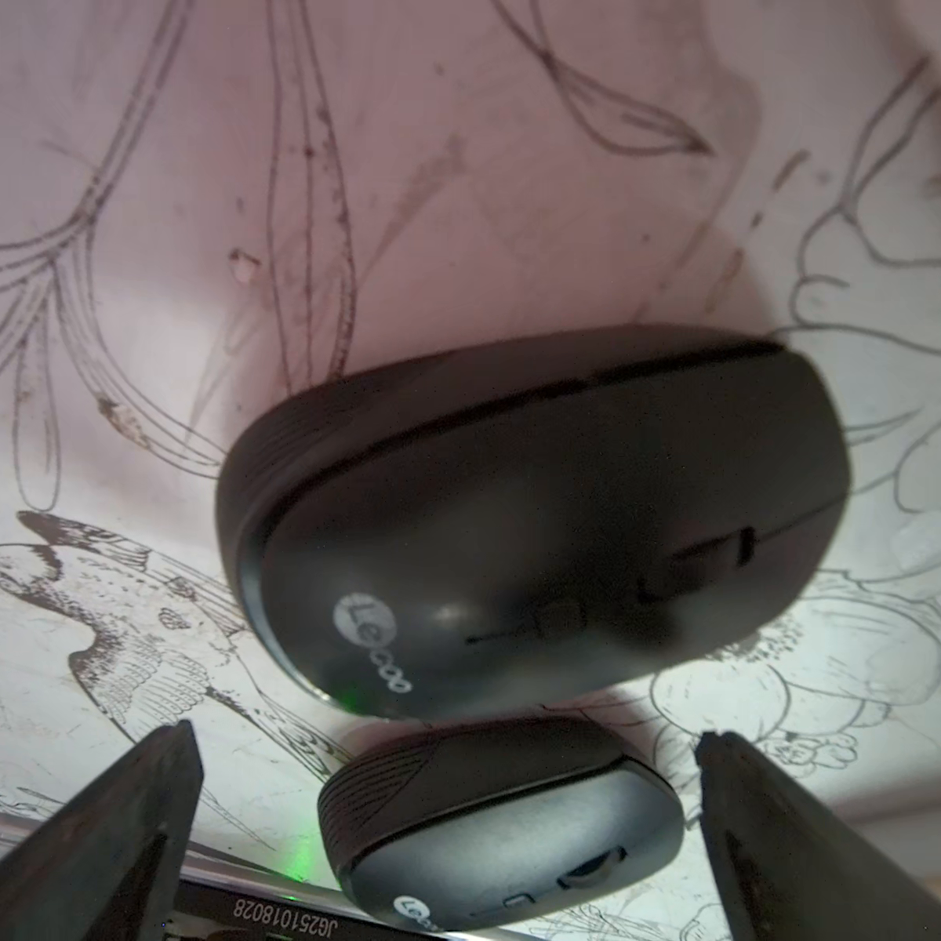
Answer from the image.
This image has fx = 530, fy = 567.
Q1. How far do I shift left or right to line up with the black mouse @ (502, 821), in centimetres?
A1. Should be 1.2 centimetres right.

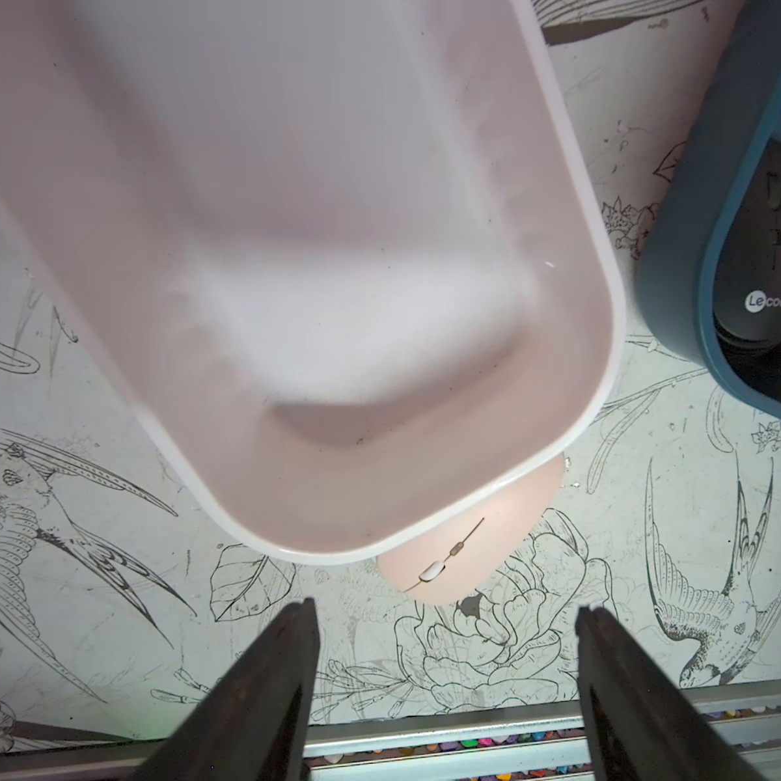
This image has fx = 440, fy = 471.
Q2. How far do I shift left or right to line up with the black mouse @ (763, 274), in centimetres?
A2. Should be 14.1 centimetres right.

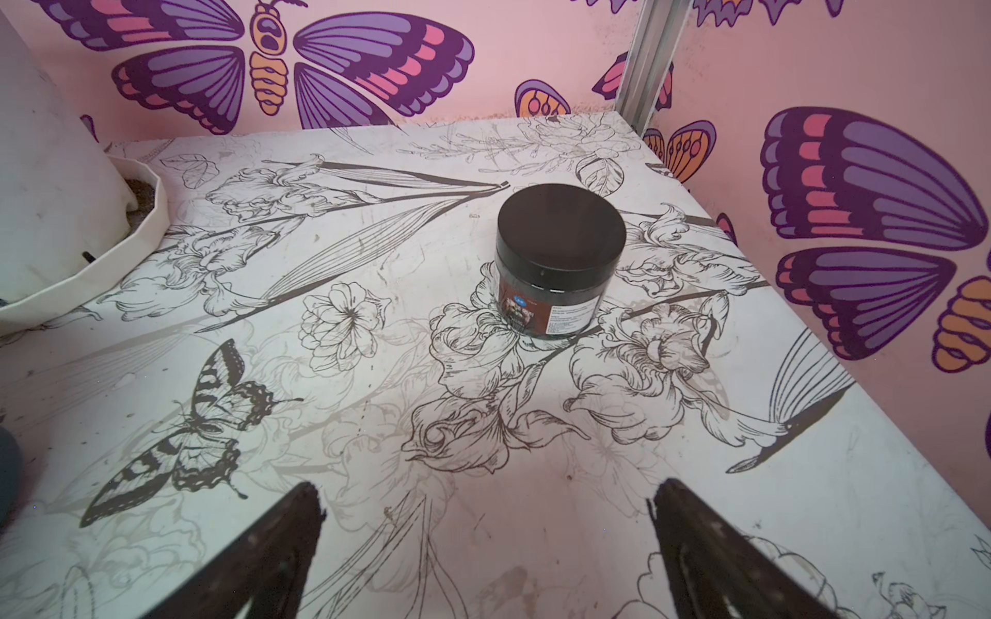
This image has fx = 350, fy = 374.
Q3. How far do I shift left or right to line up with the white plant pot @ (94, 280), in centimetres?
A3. Should be 24.3 centimetres left.

